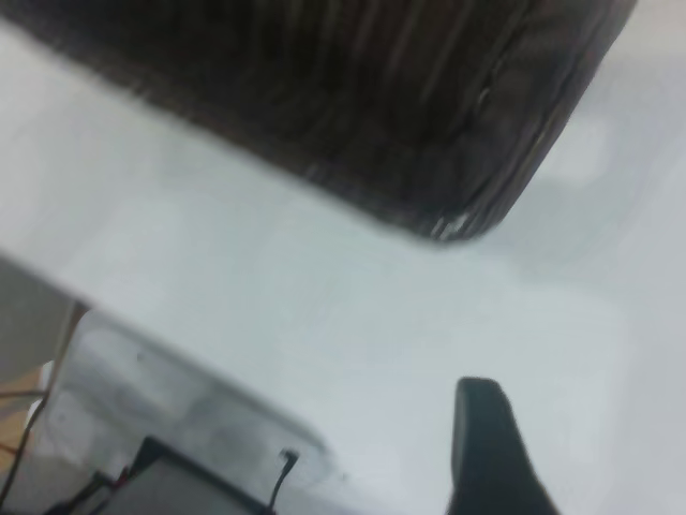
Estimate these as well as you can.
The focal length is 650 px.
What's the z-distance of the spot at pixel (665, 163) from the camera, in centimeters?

The spot at pixel (665, 163) has a depth from the camera of 35.7 centimeters.

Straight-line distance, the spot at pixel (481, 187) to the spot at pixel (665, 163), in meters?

A string stretched from the spot at pixel (481, 187) to the spot at pixel (665, 163) would measure 0.132 meters.

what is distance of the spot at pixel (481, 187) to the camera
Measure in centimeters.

The estimated depth of the spot at pixel (481, 187) from the camera is 29.2 centimeters.

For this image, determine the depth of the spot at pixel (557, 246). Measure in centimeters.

The depth of the spot at pixel (557, 246) is 38.1 centimeters.

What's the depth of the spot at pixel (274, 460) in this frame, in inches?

Seen from the camera, the spot at pixel (274, 460) lies at a depth of 18.3 inches.

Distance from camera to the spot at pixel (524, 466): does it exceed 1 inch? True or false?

true

